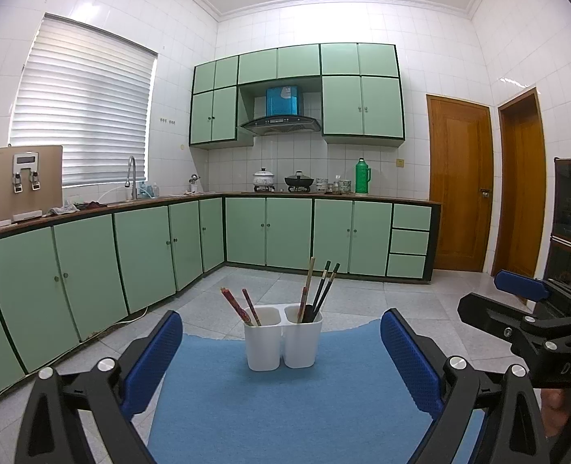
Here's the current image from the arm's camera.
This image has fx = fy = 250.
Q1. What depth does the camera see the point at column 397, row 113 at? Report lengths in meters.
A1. 2.0

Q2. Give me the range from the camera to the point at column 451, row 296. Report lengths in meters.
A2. 1.8

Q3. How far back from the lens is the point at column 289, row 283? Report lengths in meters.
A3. 2.2

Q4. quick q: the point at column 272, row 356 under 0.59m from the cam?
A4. yes

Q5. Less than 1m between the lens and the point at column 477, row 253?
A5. no

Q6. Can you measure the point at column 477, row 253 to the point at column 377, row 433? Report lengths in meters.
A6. 3.0

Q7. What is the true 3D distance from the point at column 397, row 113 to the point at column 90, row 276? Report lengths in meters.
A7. 2.7

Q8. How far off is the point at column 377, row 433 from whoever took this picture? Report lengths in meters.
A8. 0.3

